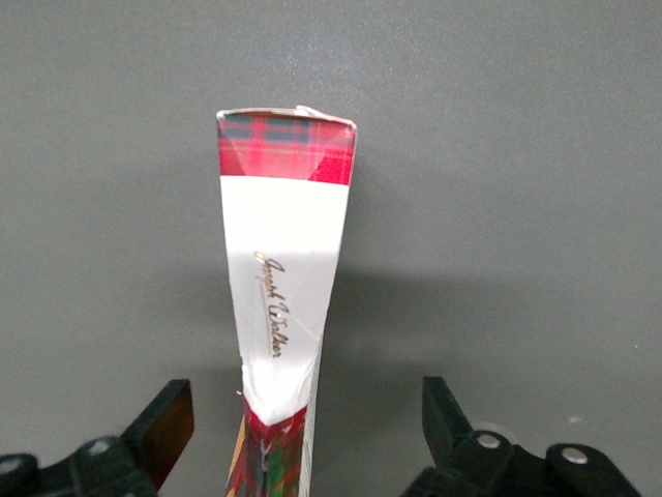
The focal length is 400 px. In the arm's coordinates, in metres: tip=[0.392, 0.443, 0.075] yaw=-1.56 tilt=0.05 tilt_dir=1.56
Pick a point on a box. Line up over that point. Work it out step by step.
Box: pixel (284, 300)
Where the gripper would land: (304, 382)
Offset right in the picture ≈ 0.000 m
Offset up in the picture ≈ 0.046 m
Picture right, in the arm's axes = (cos(yaw), sin(yaw)) = (cos(-1.56), sin(-1.56)) = (0.011, -1.000)
Picture up, in the arm's axes = (-sin(yaw), cos(yaw)) = (1.000, 0.011)
Move = offset right × picture right + offset up × picture up = 0.000 × (0.011, -1.000) + 0.046 × (1.000, 0.011) = (0.046, 0.001) m
New position = tip + move = (0.392, 0.443) + (0.046, 0.001) = (0.438, 0.444) m
Distance to move = √(0.046² + 0.001²) = 0.046 m
Lined up already (within 0.02 m)? 0.046 ≥ 0.02, so no
